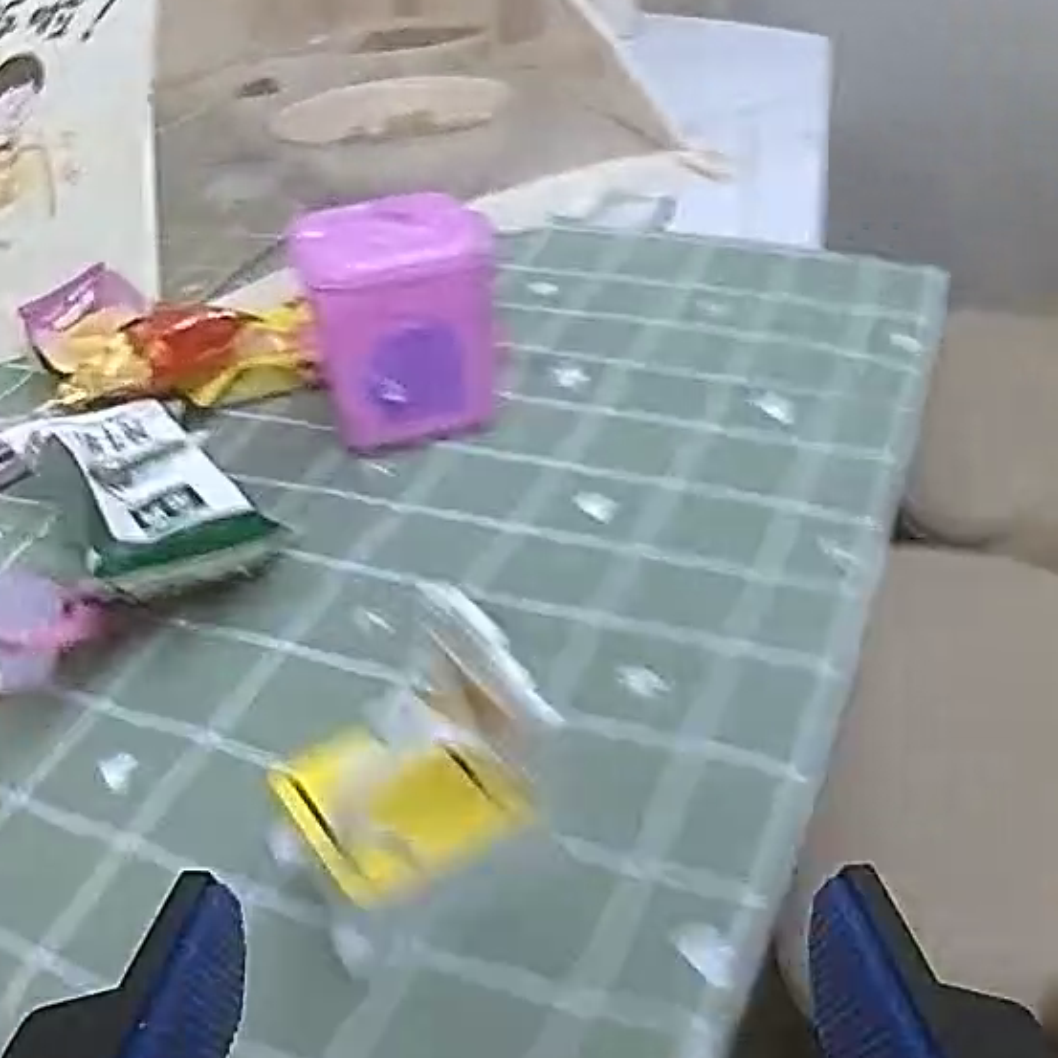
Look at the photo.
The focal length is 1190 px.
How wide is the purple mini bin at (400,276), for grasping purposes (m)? 0.075 metres.
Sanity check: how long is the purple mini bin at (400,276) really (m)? 0.106 metres.
